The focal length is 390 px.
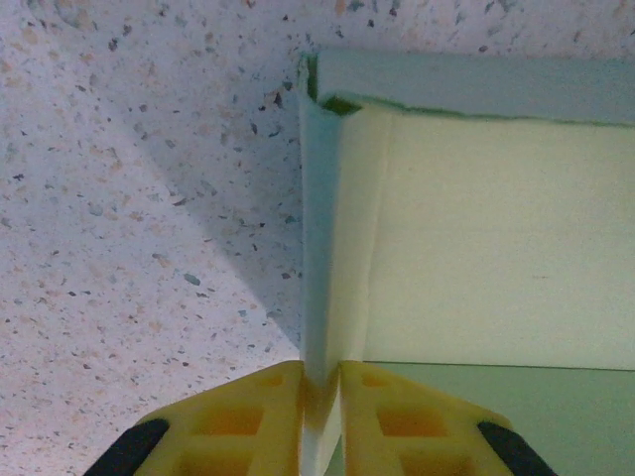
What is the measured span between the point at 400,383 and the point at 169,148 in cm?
7.8

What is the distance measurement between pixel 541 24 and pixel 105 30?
0.094 metres

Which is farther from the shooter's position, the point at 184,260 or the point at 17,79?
the point at 184,260

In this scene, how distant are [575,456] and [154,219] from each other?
0.486ft

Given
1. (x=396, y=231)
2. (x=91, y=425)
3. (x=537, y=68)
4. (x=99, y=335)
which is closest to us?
(x=537, y=68)

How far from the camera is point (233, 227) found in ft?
0.361

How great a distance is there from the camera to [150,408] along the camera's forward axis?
158mm

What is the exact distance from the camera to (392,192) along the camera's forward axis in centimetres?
10.3

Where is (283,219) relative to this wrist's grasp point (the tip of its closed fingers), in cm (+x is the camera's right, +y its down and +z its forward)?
(-1.1, -3.9, 1.5)

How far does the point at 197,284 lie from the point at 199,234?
0.74 inches

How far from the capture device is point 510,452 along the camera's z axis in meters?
0.055

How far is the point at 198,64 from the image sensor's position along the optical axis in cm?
8.7

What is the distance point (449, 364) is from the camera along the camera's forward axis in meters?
0.135

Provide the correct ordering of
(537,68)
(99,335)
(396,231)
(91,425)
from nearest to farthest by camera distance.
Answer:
(537,68) → (396,231) → (99,335) → (91,425)

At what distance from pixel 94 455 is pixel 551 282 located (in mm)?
207

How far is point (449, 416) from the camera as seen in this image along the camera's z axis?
0.211 ft

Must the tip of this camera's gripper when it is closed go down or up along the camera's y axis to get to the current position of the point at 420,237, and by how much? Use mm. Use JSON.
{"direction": "up", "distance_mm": 34}

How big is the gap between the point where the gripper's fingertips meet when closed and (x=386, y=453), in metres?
0.039

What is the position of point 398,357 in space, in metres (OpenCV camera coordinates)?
(0.028, 0.042, 0.134)

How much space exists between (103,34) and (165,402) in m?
0.133

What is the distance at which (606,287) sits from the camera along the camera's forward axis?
11.8 centimetres

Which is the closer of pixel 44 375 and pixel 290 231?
pixel 290 231

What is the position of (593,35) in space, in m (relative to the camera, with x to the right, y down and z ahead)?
(0.059, -0.043, 0.082)

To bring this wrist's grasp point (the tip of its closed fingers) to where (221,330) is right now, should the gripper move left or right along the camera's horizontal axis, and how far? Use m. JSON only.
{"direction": "left", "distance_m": 0.034}

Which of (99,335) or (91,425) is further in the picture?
(91,425)

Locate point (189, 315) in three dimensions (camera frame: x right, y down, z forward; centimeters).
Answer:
(-4.3, 2.6, 12.9)

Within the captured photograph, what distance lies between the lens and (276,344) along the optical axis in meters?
0.136
